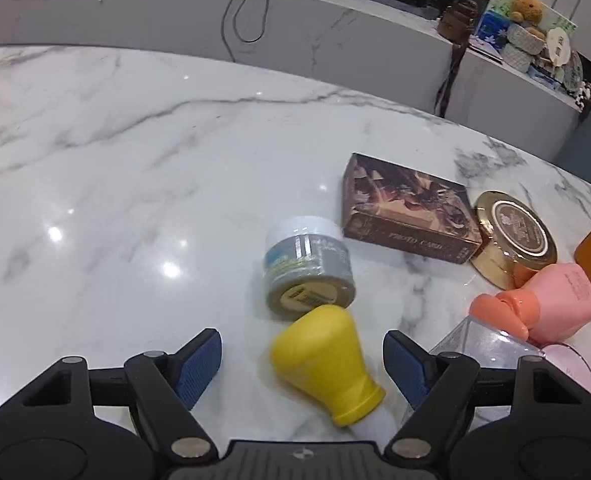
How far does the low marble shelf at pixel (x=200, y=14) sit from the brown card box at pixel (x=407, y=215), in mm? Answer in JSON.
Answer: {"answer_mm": 1202}
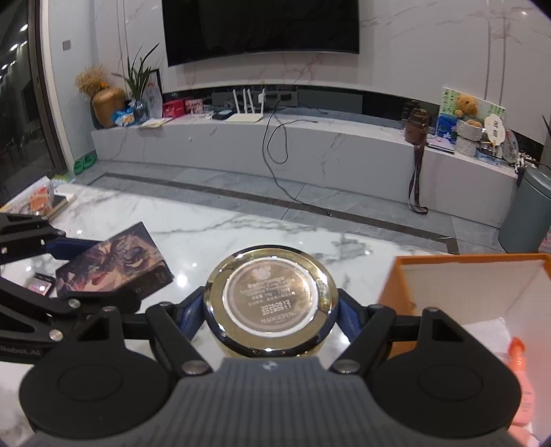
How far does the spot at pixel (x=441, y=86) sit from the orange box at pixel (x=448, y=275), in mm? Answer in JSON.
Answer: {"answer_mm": 1285}
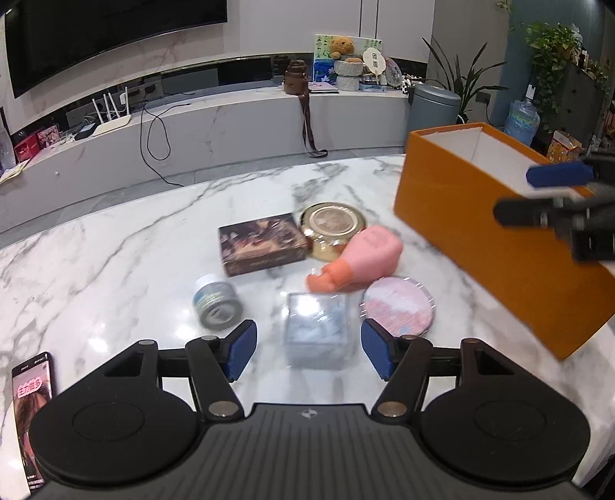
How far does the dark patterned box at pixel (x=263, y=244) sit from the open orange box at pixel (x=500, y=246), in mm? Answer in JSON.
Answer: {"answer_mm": 244}
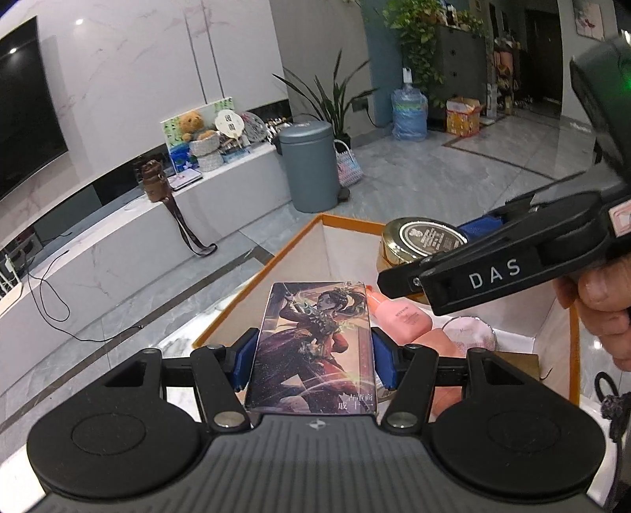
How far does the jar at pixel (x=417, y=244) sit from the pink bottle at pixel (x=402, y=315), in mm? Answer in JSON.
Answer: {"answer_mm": 143}
